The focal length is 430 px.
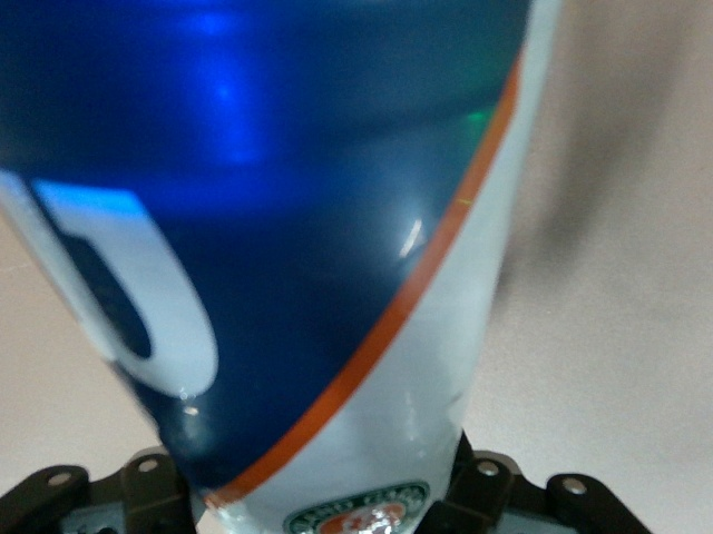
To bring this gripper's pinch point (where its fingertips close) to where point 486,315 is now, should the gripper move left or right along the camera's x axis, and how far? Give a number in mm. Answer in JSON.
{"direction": "right", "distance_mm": 53}

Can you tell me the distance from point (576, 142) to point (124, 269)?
0.10 m

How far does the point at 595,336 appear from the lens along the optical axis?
153 mm

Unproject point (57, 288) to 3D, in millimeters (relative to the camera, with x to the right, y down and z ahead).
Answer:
(-102, 6, 144)

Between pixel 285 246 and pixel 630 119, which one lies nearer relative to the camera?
pixel 285 246

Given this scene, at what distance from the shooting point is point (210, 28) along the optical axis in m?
0.07

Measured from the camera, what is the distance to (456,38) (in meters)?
0.09

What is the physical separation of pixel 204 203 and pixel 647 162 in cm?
10.8

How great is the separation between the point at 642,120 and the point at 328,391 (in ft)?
0.32

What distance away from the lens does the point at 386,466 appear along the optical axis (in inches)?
3.21

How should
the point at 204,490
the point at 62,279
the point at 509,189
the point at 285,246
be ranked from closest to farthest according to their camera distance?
1. the point at 285,246
2. the point at 204,490
3. the point at 509,189
4. the point at 62,279

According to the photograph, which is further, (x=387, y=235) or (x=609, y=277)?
(x=609, y=277)

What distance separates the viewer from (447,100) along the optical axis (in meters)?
0.09

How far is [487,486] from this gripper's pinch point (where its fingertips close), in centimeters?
7.5

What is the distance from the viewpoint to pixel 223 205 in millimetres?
67

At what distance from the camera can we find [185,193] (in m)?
0.07

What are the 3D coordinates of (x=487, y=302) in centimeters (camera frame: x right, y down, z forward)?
(4.2, 1.0, 14.3)

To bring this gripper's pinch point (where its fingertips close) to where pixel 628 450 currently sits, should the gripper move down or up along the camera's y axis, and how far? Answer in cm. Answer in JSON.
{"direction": "down", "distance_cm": 2.3}

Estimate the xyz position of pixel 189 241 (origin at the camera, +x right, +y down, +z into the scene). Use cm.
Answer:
(-2.6, -0.5, 6.6)

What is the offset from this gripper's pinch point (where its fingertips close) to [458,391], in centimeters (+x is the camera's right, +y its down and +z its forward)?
(4.9, -1.5, 0.6)

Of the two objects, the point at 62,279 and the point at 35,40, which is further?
the point at 62,279

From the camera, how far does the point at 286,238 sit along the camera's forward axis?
0.07 metres

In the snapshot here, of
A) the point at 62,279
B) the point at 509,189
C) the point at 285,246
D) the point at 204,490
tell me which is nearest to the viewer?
the point at 285,246

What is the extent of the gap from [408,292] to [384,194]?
2.0cm

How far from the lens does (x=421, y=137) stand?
95 millimetres

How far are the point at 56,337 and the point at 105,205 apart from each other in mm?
123
